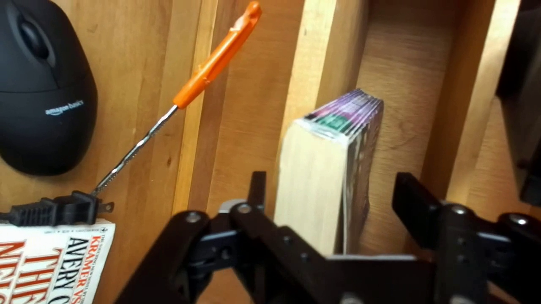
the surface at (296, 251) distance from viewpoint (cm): 9.0
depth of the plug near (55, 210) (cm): 18.7
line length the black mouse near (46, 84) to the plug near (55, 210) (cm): 7.5
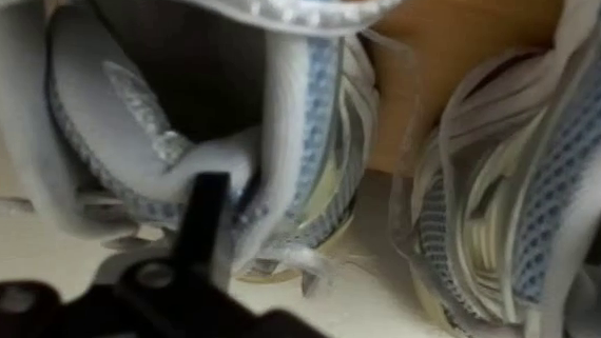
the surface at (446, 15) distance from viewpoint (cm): 24.5
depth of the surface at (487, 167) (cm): 21.6
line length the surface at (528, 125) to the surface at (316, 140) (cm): 7.7
